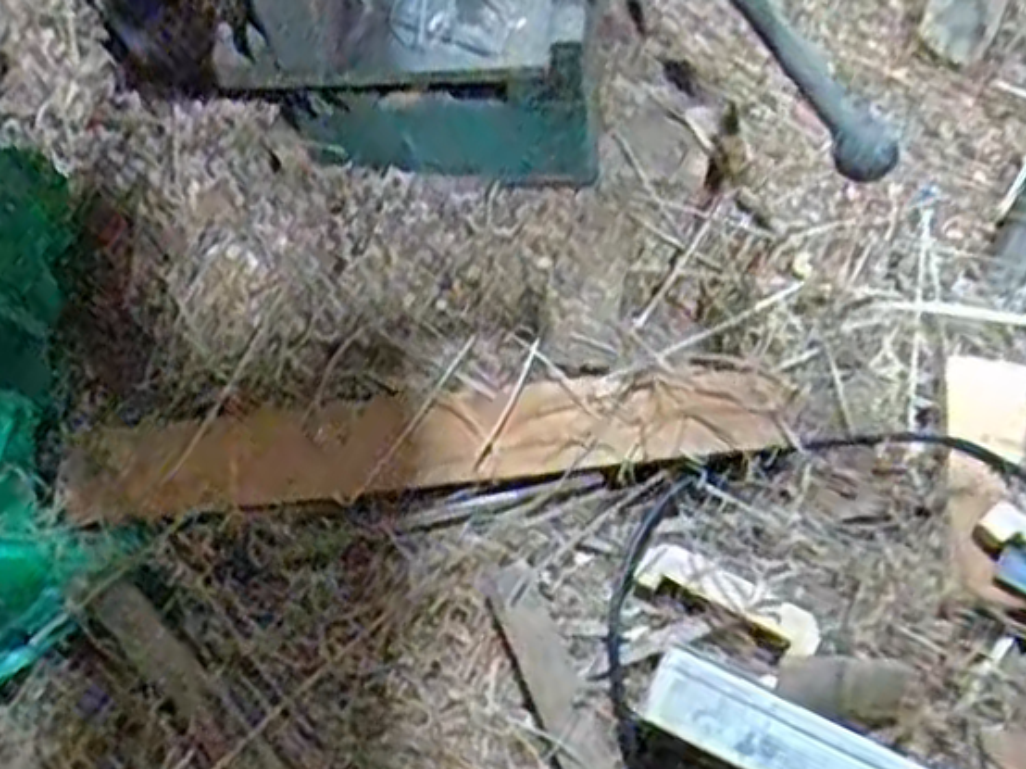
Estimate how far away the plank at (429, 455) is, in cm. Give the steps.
Edges: (66, 477), (784, 407)
True size ≈ 39.7 cm
Apparent size = √((784 − 66)² + (477 − 407)²) = 721 px
Focal length ≈ 1200 px
Depth = focal length × true size ÷ apparent size = 1200 × 39.7 ÷ 721 = 66.1 cm
